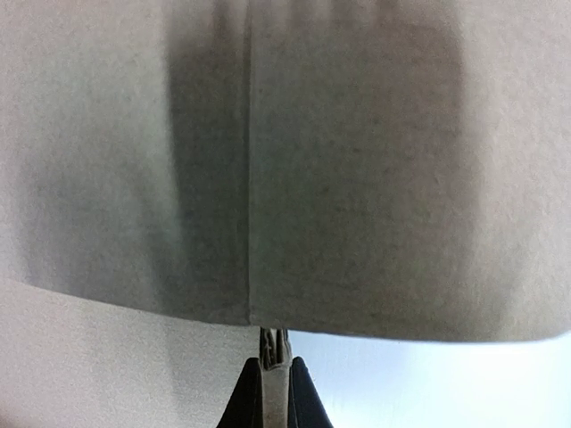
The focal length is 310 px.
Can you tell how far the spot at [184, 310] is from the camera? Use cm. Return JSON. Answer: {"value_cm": 13.2}
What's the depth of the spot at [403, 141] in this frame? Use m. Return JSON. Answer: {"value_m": 0.108}
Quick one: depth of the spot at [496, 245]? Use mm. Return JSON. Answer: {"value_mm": 110}
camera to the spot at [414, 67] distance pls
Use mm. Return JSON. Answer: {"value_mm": 103}
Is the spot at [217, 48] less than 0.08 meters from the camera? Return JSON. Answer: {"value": false}
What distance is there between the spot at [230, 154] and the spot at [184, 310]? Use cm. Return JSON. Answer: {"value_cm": 7.3}
